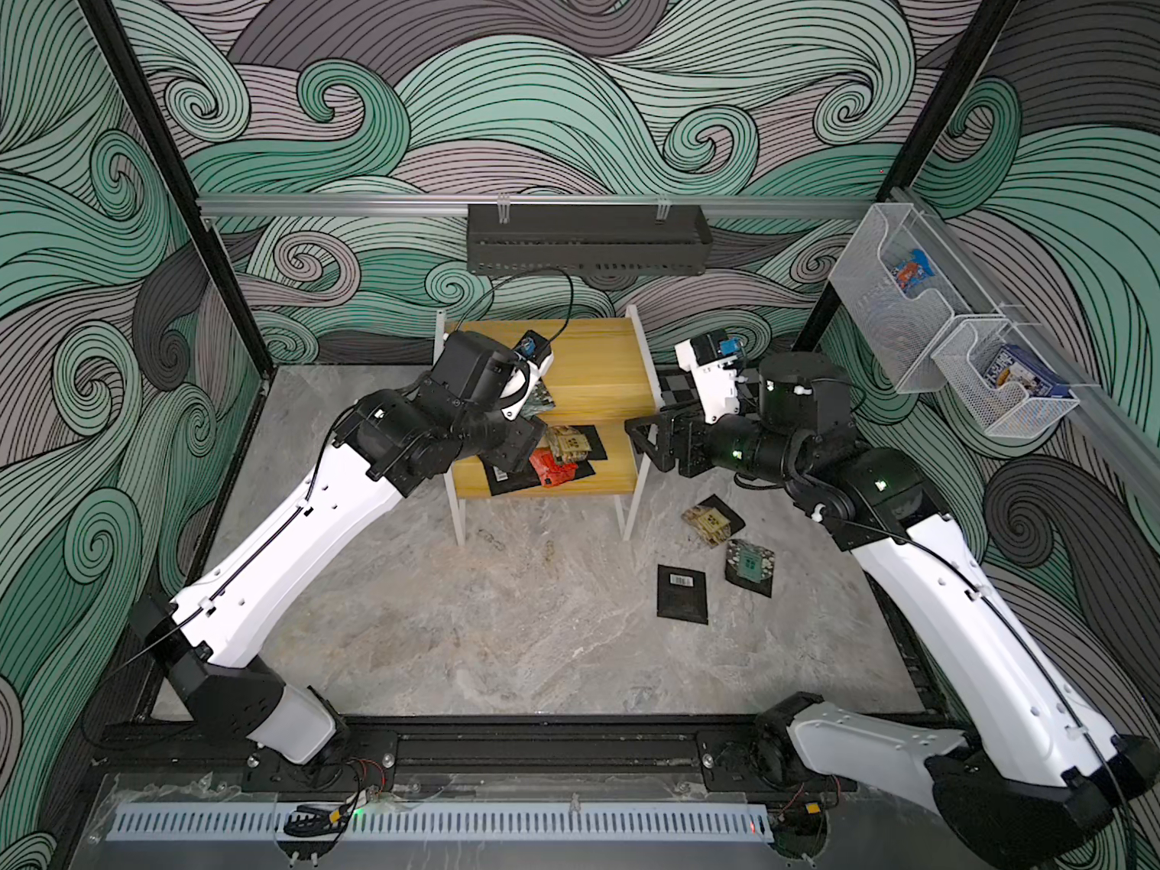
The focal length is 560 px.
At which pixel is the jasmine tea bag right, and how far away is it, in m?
(750, 566), 0.929 m
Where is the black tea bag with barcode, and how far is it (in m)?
(682, 592), 0.905 m
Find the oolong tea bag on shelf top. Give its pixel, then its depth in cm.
(707, 524), 97.6 cm
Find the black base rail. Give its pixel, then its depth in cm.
(541, 756), 75.9 cm
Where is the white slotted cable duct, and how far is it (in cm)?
(611, 819), 71.0 cm
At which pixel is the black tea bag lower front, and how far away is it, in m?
(529, 477), 0.852 m
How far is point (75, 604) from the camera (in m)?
0.725
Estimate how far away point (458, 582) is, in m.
0.916
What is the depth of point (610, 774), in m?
0.737
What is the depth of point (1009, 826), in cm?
39.3
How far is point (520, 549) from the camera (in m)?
0.958
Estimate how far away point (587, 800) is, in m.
0.731
